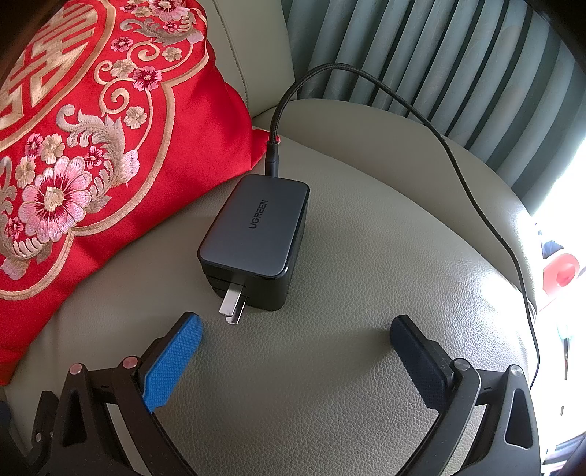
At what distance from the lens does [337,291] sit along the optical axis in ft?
0.425

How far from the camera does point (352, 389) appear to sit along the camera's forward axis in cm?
9.6

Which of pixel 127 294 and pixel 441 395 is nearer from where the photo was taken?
pixel 441 395

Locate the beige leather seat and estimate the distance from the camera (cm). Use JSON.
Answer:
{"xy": [329, 384], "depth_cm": 9.8}

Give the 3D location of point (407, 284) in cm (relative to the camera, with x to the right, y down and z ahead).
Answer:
(7.4, 2.2, 13.4)

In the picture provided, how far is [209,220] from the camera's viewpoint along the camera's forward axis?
16.3cm

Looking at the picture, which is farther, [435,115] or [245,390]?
[435,115]

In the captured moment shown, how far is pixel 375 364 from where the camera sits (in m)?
0.104

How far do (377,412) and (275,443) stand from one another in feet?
0.173

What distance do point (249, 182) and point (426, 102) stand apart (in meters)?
0.694

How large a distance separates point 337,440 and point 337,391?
0.027 meters

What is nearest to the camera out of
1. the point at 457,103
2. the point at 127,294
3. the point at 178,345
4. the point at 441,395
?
the point at 441,395

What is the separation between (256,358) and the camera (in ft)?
0.344

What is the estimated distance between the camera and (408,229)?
0.164 meters

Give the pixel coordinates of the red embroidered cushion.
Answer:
(73, 154)

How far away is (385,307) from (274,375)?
73 mm

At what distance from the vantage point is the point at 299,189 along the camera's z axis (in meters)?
0.126

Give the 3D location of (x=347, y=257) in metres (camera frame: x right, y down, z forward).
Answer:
(0.034, 0.004, 0.144)

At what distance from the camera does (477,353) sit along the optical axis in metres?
0.103
